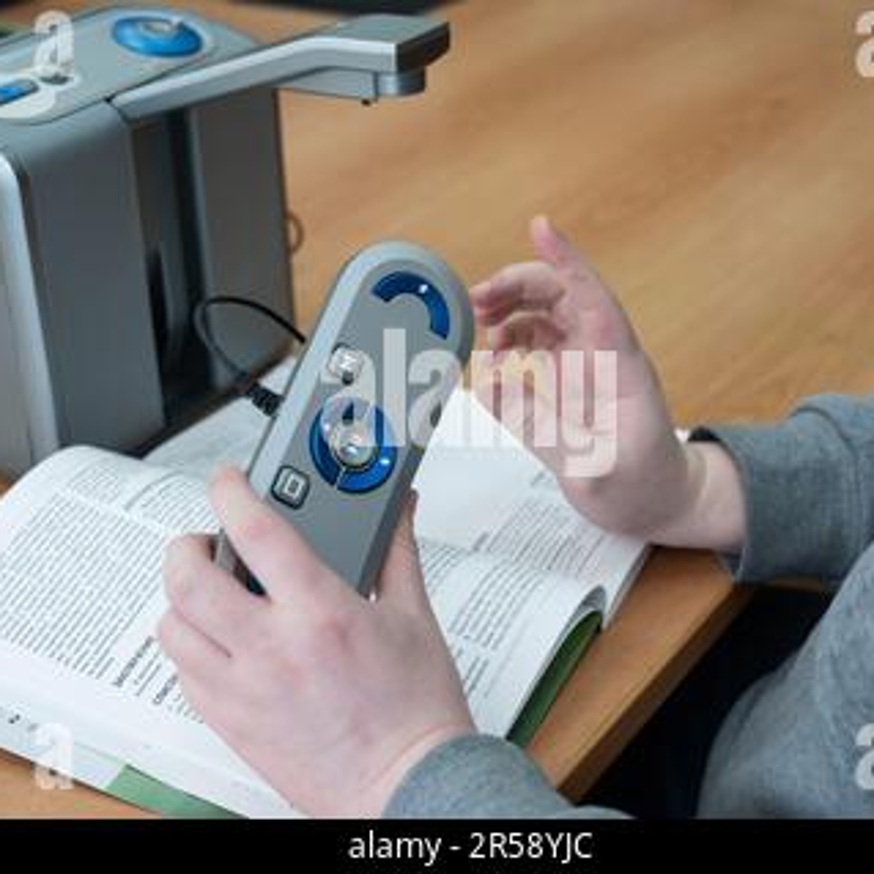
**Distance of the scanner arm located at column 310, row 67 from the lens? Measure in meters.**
1.365 meters.

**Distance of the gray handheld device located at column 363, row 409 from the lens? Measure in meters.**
1.225 meters.

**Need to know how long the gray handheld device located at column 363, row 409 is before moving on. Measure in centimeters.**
18.7 centimeters.

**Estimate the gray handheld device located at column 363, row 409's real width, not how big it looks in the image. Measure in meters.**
0.073 meters.

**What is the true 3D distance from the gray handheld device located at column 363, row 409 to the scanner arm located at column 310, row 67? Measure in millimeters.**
238 millimeters.

